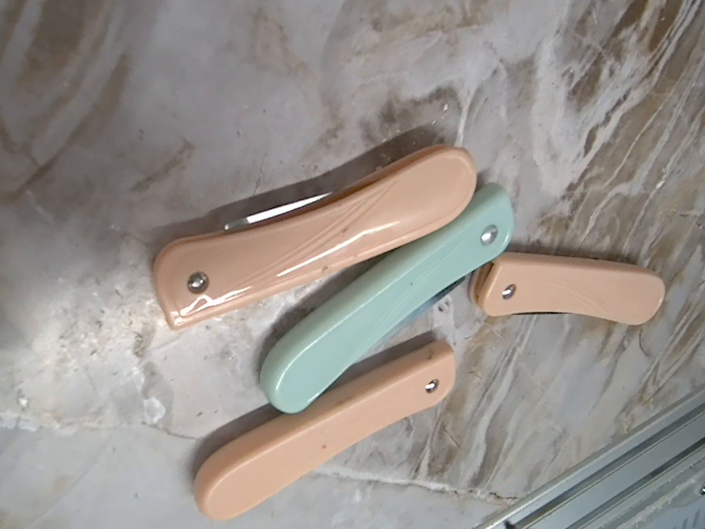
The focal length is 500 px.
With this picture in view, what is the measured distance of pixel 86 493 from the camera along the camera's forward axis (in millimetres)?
137

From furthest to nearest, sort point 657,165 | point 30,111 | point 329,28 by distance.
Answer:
point 657,165 > point 329,28 > point 30,111

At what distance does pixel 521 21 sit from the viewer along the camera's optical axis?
0.528 ft

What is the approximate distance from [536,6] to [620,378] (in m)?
0.172

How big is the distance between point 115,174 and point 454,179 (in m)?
0.095

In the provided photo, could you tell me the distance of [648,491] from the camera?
31.8 cm

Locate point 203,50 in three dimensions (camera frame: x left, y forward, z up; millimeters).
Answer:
(36, 115, 47)

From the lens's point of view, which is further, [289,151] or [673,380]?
[673,380]

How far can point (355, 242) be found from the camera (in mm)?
143

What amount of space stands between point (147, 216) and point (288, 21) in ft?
0.188

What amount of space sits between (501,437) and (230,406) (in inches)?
5.16

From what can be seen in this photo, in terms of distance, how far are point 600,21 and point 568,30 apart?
0.043ft

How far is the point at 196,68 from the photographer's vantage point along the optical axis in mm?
116

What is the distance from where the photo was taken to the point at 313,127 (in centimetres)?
13.7

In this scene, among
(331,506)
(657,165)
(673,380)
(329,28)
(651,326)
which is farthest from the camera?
(673,380)

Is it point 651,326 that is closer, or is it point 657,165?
point 657,165

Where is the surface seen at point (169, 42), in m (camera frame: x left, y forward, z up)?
(0.043, 0.111, 0.048)

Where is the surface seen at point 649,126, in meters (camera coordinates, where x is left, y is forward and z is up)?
(-0.104, 0.207, 0.047)

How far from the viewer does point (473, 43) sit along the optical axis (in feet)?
0.508

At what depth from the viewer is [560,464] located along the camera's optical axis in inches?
10.39

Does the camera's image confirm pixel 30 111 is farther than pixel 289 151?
No

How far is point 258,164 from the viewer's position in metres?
0.132

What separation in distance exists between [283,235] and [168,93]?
0.044 meters
